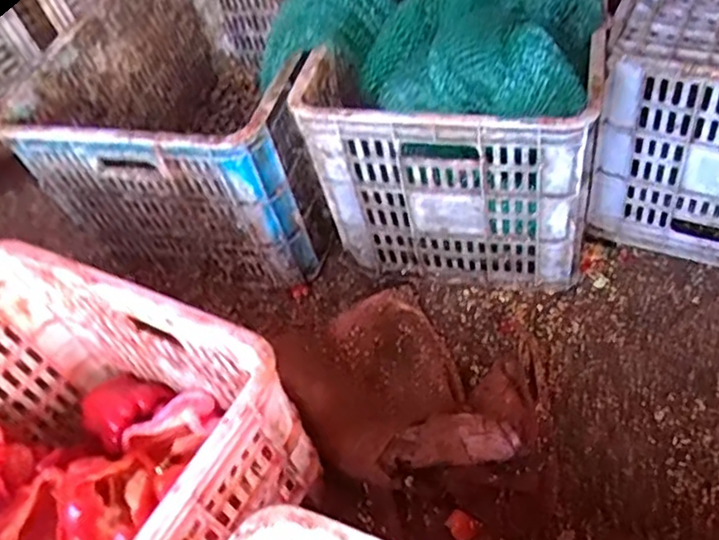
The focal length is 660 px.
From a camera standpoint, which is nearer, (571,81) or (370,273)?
(571,81)

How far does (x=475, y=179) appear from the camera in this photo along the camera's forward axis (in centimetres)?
76.9

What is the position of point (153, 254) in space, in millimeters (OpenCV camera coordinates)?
(-292, -21, 1008)

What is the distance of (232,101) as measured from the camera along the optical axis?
1.307 metres

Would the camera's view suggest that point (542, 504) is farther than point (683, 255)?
No

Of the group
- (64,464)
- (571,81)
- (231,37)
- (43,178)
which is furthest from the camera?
(231,37)

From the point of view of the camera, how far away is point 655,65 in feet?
2.348

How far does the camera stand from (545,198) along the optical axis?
0.763 metres

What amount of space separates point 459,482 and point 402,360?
0.192 m

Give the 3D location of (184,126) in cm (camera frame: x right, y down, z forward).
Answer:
(-30.8, -25.8, 126.3)

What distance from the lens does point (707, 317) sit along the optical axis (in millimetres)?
801

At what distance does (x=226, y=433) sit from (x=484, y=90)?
1.331 ft

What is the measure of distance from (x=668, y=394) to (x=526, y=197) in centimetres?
29.5

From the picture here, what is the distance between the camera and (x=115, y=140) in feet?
2.696

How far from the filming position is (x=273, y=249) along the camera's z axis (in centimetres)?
92.7

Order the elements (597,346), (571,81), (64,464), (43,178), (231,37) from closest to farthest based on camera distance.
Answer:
(571,81) < (64,464) < (597,346) < (43,178) < (231,37)

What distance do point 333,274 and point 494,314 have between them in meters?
0.251

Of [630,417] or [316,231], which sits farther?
[316,231]

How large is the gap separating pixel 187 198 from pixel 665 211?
63.0 centimetres

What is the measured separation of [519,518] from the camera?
684 millimetres

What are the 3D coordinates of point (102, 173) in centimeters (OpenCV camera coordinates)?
(-31.6, -11.9, 88.9)

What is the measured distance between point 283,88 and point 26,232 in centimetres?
59.7

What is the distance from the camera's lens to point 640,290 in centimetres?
86.1
